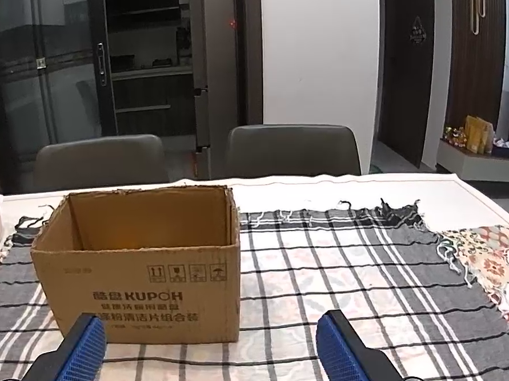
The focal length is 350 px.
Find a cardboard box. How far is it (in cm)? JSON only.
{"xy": [148, 259], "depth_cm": 35.0}
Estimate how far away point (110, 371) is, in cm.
38.5
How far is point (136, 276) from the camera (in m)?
0.362
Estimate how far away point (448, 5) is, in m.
1.903
